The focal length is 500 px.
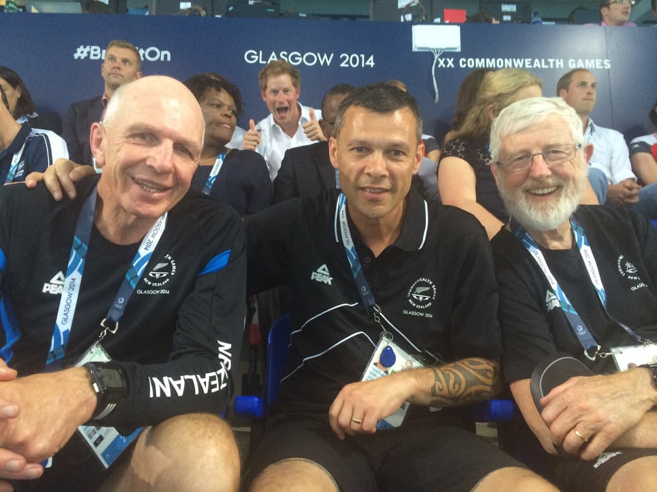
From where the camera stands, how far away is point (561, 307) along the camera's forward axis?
153cm

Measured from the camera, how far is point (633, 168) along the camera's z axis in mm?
4035

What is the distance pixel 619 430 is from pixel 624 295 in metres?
0.55

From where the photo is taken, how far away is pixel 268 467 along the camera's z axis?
1246 mm

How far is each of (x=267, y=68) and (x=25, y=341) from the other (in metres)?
2.80

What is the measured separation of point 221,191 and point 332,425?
5.89 feet

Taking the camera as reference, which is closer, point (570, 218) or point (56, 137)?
point (570, 218)

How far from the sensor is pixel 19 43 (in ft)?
14.0

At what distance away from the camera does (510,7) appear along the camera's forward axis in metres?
6.14

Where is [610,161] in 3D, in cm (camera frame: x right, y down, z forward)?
(227, -68, 399)

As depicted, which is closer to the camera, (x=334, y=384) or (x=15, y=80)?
(x=334, y=384)

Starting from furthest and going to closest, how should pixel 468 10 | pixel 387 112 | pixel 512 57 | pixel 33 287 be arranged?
pixel 468 10 → pixel 512 57 → pixel 387 112 → pixel 33 287

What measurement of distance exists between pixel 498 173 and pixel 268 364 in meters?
1.06

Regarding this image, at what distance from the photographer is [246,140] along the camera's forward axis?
11.2 feet

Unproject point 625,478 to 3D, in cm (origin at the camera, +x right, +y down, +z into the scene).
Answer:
(70, 55, 116)

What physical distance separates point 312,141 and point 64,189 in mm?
2418

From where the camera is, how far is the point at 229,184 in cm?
282

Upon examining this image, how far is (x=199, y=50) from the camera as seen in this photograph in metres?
4.38

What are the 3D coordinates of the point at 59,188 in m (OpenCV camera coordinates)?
(-0.75, -0.16, 1.38)

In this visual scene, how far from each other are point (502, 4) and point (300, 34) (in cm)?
314

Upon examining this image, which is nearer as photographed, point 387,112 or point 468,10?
point 387,112

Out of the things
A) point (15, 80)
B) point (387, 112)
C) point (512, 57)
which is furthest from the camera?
point (512, 57)

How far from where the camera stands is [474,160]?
2340 mm
